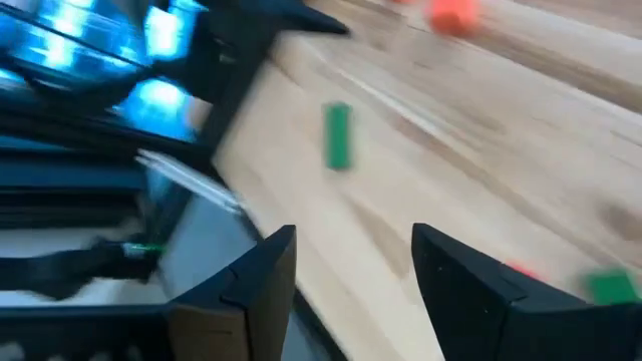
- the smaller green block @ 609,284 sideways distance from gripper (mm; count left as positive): -179
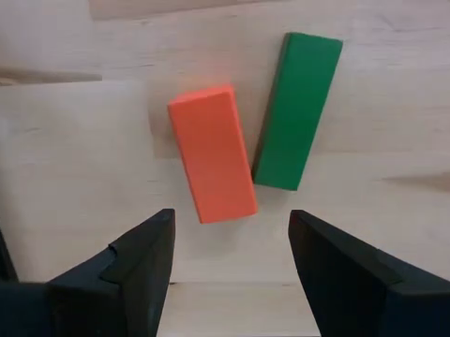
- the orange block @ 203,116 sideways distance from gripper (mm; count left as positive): +12
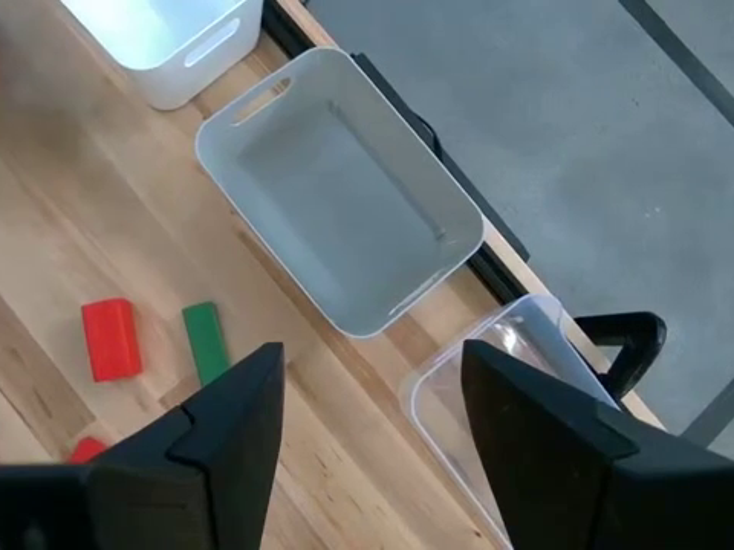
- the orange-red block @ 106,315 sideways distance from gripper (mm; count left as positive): +184
